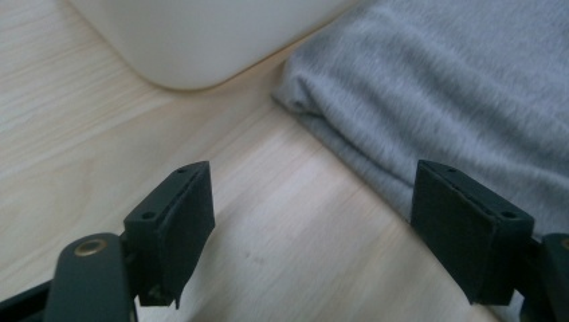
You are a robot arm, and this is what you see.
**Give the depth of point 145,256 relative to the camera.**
Estimated at 2.5 in.

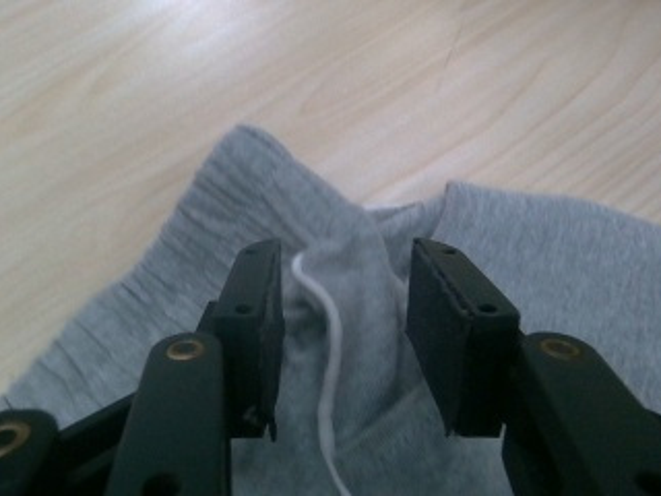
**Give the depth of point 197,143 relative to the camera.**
Estimated at 7.6 in.

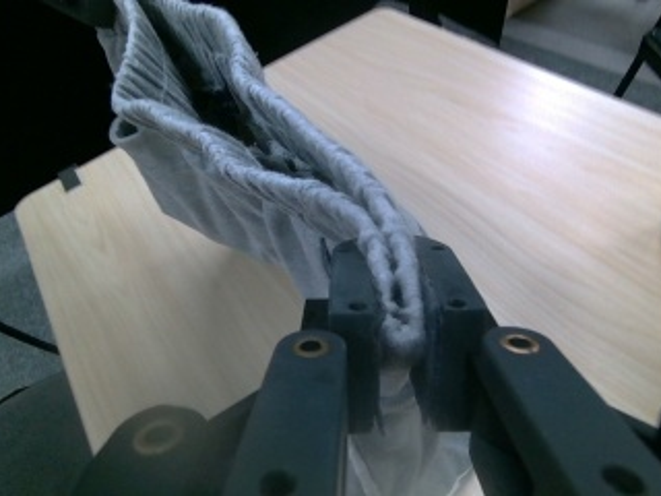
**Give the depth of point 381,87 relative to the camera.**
Estimated at 22.3 in.

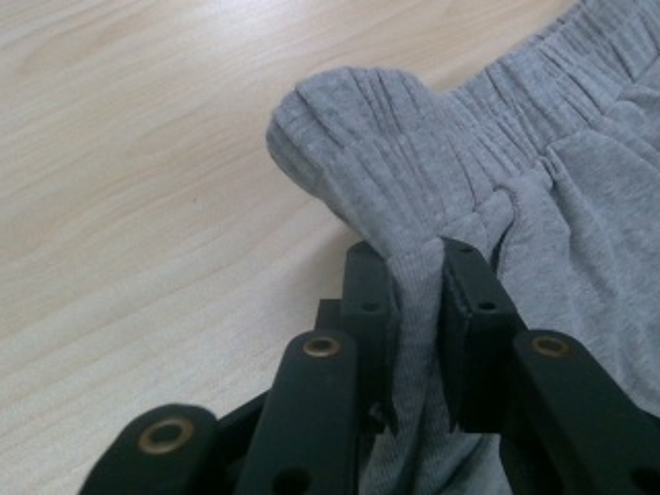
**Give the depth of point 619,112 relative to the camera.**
Estimated at 7.7 in.

